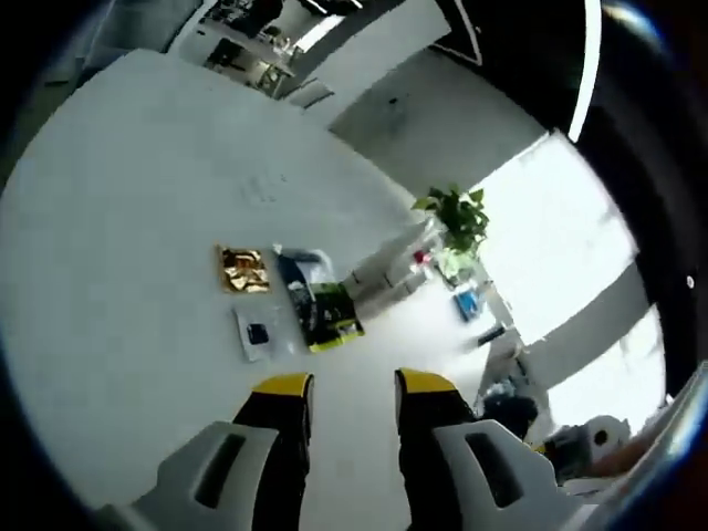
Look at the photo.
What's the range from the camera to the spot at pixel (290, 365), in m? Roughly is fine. 0.23 m
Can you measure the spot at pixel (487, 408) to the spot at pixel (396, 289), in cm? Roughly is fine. 158 cm
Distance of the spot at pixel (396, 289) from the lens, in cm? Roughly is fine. 34 cm
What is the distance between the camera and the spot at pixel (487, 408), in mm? 1240 mm
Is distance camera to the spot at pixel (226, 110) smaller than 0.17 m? no
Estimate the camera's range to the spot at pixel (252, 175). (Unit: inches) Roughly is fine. 14 in
